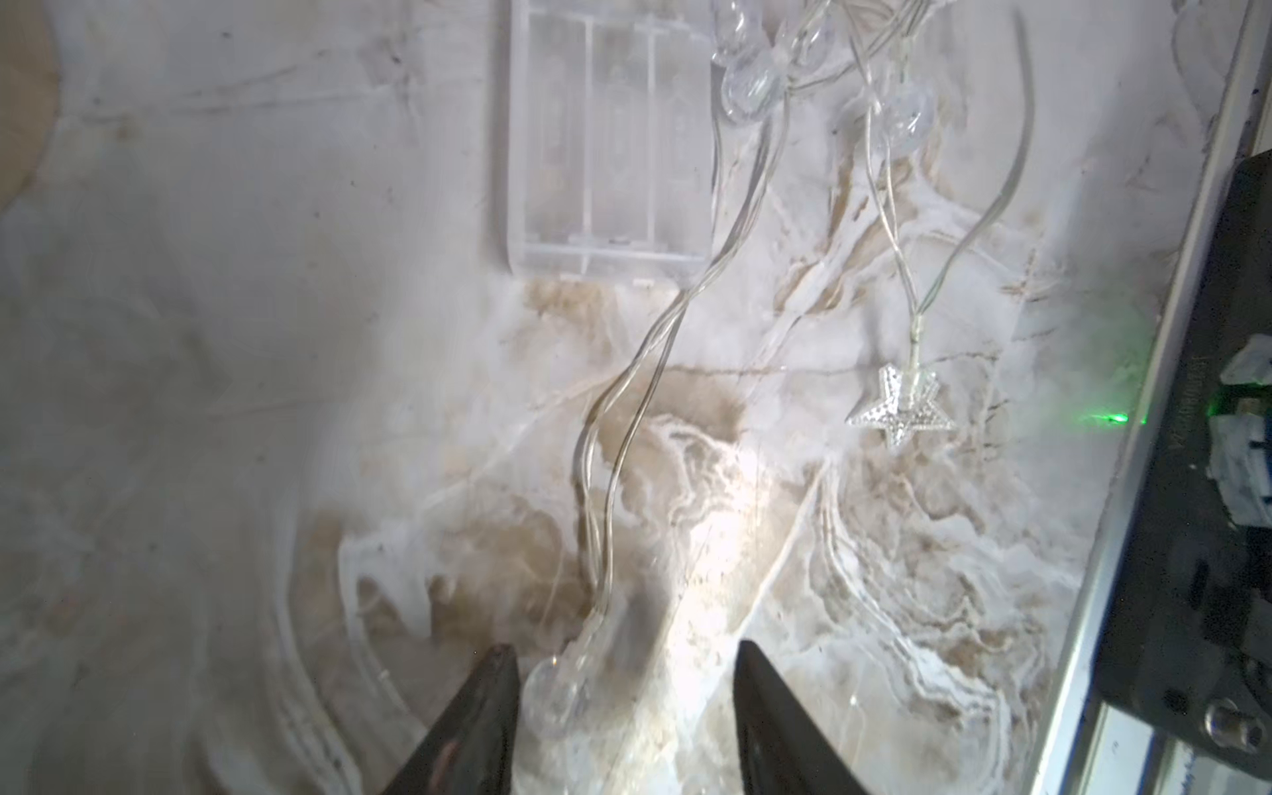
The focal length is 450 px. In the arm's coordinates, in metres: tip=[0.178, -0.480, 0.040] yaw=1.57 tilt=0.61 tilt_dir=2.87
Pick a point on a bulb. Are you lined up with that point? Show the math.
Bulb: pixel (550, 688)
Where the gripper would land if it went straight down: (612, 626)
Error right in the image: about -0.015 m
Error up in the image: about -0.013 m
Image right, in the arm's axes = (cos(yaw), sin(yaw)) = (cos(1.57), sin(1.57)) = (0.001, 1.000)
Image up, in the arm's axes = (-sin(yaw), cos(yaw)) = (-1.000, 0.001)
Move = error right * image right + error up * image up = -0.015 * (0.001, 1.000) + (-0.013) * (-1.000, 0.001) = (0.013, -0.015) m
Goal = tip + move = (0.178, -0.480) + (0.013, -0.015) = (0.191, -0.495) m
Distance to move = sqrt(0.013^2 + (-0.015)^2) = 0.01985 m
Lined up (within 0.02 m)? 0.01985 < 0.02, so yes
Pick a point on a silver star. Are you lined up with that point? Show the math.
Silver star: pixel (901, 406)
Where the gripper would land if it went straight down: (612, 626)
Error right in the image: about 0.092 m
Error up in the image: about 0.057 m
Image right, in the arm's axes = (cos(yaw), sin(yaw)) = (cos(1.57), sin(1.57)) = (0.001, 1.000)
Image up, in the arm's axes = (-sin(yaw), cos(yaw)) = (-1.000, 0.001)
Move = error right * image right + error up * image up = 0.092 * (0.001, 1.000) + 0.057 * (-1.000, 0.001) = (-0.057, 0.092) m
Goal = tip + move = (0.178, -0.480) + (-0.057, 0.092) = (0.121, -0.388) m
Distance to move = sqrt((-0.057)^2 + 0.092^2) = 0.108 m
Lined up (within 0.02 m)? 0.108 >= 0.02, so no
